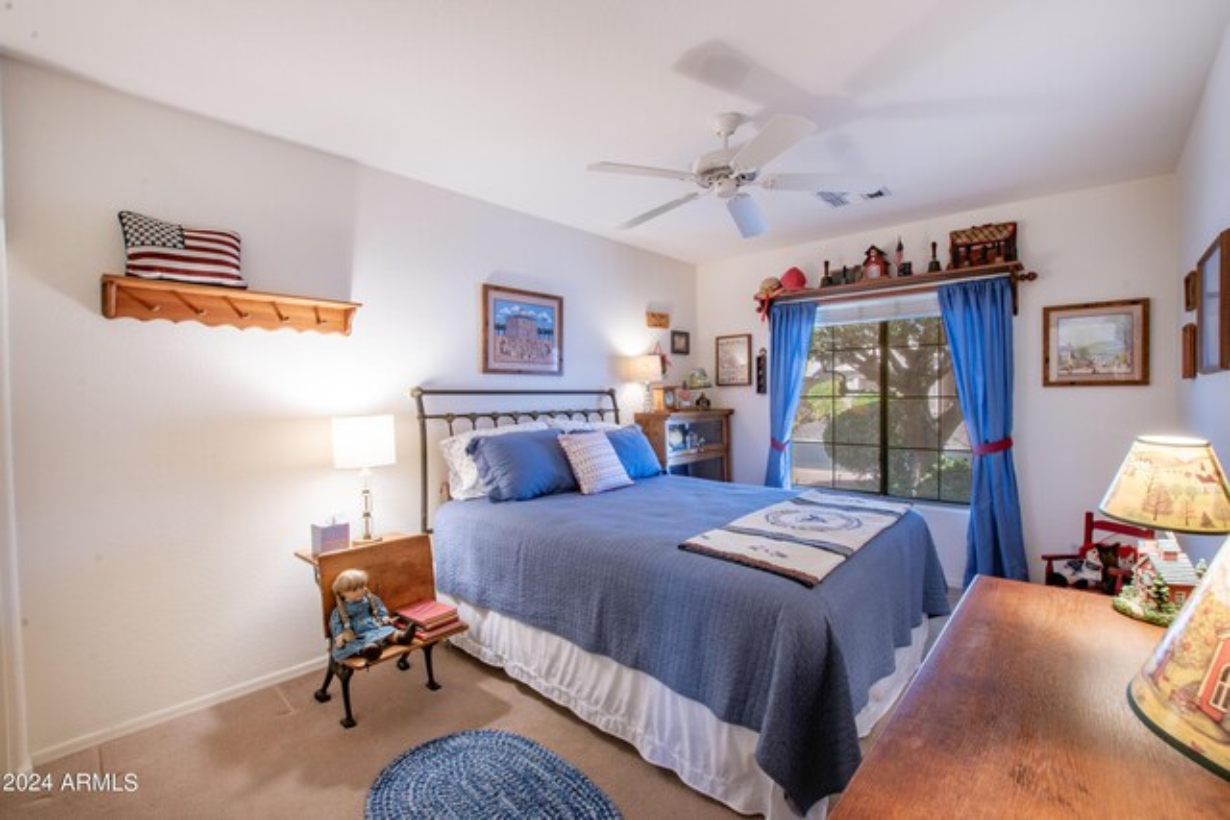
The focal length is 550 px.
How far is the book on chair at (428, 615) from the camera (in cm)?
250.3
